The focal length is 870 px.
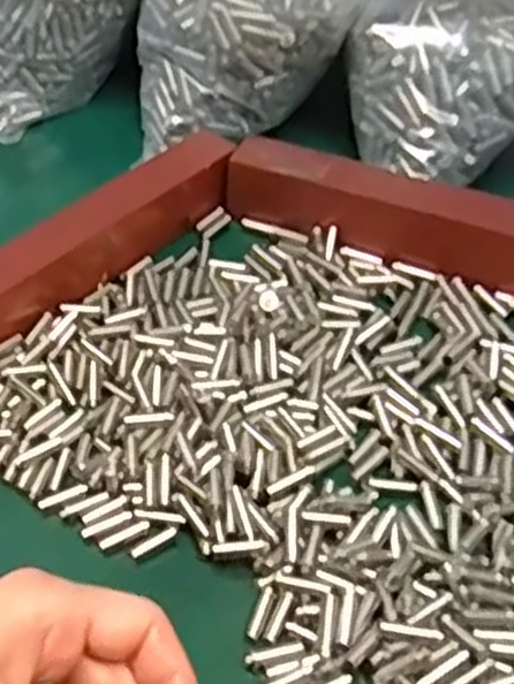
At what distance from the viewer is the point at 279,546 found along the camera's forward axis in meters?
0.327

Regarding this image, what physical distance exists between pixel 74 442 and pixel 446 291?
0.195 meters

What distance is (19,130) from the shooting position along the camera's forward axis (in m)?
0.523

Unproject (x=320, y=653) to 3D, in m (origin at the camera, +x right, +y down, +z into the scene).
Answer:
(0.021, 0.107, 0.302)

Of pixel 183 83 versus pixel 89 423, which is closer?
pixel 89 423

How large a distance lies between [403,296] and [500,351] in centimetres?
5.2

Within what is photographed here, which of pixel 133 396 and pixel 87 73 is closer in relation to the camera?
pixel 133 396

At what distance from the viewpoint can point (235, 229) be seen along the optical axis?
0.470 metres

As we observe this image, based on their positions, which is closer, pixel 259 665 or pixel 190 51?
pixel 259 665

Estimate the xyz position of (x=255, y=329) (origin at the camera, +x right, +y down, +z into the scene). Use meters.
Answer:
(-0.002, -0.005, 0.402)

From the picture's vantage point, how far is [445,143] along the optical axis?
46.4cm

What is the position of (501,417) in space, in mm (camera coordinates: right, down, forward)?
(101, 32, 387)

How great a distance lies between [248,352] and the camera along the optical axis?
1.295 ft

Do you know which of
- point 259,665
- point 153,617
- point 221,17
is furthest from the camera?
point 221,17

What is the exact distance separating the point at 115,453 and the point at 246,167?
7.07 inches

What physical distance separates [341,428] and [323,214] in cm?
13.8

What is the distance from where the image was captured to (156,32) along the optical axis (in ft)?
1.612

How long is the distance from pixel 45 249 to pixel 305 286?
0.127 metres

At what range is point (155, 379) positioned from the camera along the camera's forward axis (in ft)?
1.253

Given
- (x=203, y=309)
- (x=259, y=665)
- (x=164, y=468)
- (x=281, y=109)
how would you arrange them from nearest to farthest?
(x=259, y=665)
(x=164, y=468)
(x=203, y=309)
(x=281, y=109)

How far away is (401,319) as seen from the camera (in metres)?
0.425

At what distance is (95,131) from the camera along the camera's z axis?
54.5cm

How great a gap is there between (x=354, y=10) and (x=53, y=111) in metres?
0.187
